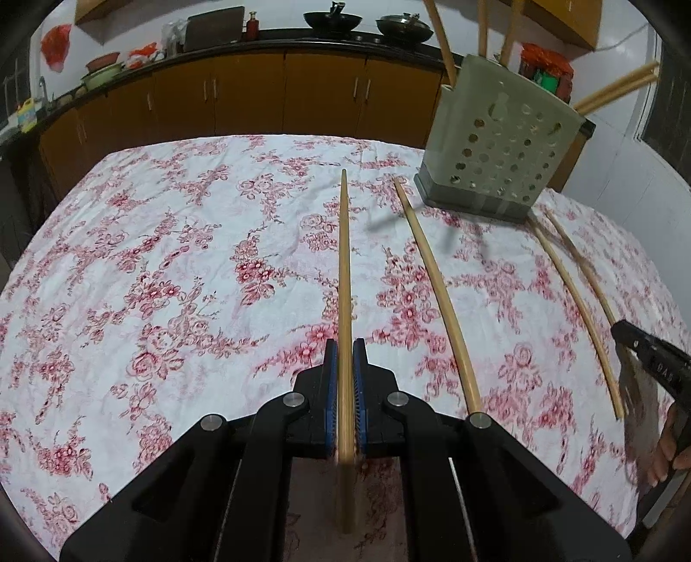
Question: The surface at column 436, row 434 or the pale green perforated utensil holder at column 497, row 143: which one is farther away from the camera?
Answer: The pale green perforated utensil holder at column 497, row 143, it's more distant.

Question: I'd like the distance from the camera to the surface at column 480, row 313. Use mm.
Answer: Depth: 159 mm.

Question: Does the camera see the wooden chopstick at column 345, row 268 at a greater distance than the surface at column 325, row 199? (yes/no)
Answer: no

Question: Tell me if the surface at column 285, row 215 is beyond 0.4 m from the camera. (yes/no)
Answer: no

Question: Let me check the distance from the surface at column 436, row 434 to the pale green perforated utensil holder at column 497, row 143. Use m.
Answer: It's about 0.220 m.

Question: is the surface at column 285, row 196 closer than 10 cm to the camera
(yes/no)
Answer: no

